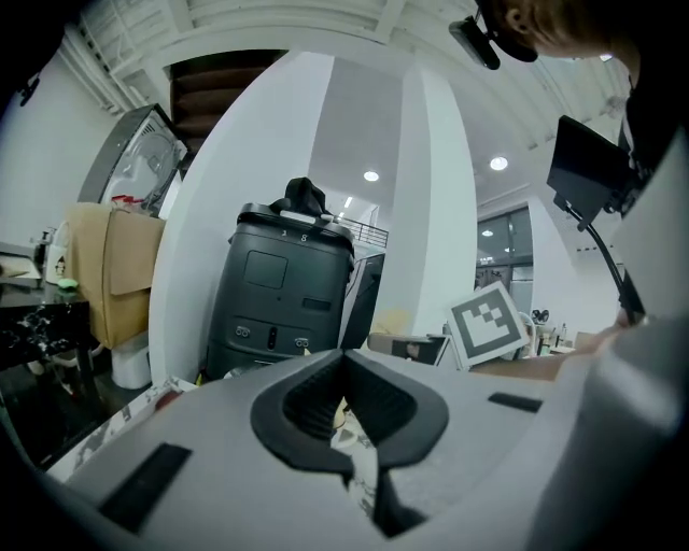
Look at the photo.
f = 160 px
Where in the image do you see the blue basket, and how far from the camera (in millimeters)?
I can't answer that: there isn't a blue basket in the photo.
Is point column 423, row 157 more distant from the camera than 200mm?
Yes.
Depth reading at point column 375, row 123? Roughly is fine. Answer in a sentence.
It's 3146mm away.
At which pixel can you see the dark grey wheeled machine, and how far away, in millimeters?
column 283, row 290, 580mm
